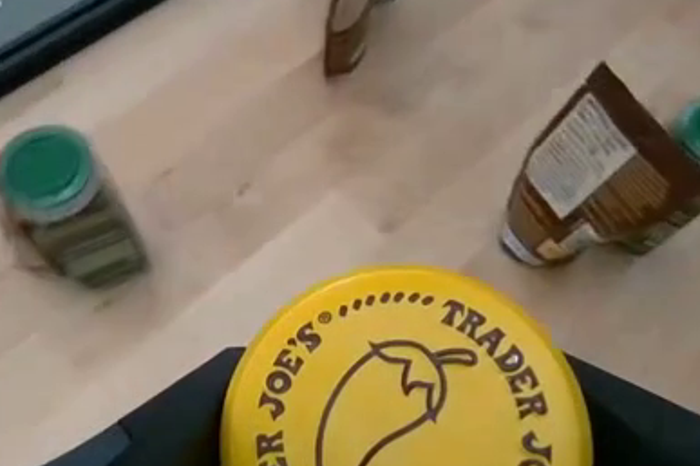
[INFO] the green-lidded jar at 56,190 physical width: 47 mm
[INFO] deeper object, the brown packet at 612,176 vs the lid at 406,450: the brown packet
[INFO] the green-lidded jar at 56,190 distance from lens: 263 mm
